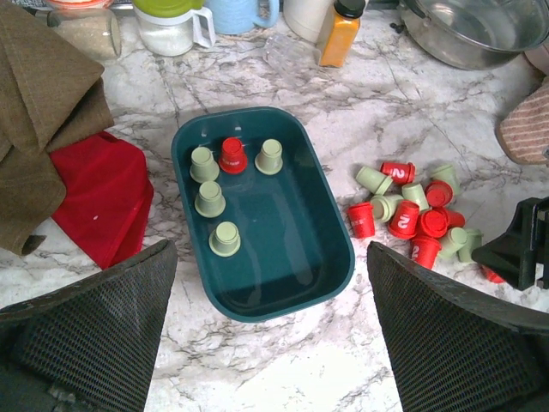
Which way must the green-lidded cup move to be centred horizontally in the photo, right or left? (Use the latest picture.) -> Left
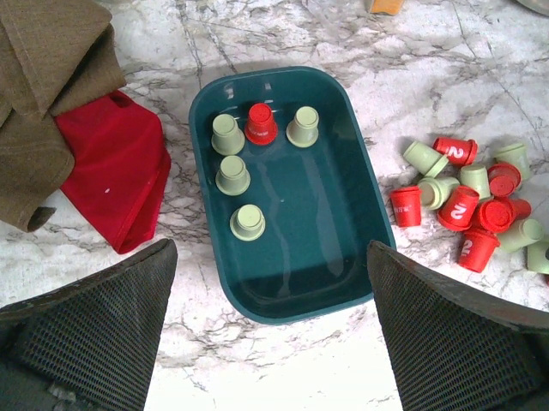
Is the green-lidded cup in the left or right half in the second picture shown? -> Right
